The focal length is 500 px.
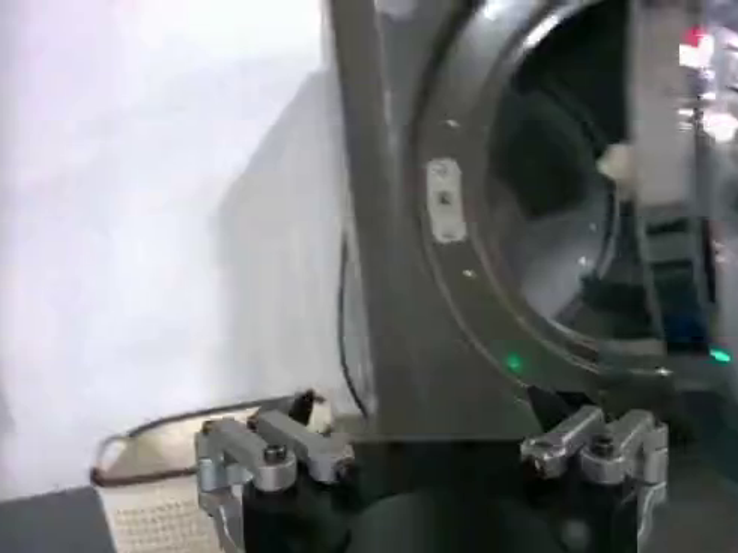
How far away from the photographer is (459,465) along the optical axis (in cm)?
14.0

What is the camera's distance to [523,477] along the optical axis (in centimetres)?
13.2

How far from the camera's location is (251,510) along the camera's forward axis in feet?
0.411

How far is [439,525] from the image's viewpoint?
114 mm

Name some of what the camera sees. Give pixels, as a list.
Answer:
- latch plate (444, 200)
- drum (568, 226)

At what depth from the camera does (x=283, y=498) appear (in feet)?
0.422

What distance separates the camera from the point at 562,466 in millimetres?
132

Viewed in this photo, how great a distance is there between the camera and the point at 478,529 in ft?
0.368

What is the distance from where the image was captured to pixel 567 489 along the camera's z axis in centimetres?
12.5
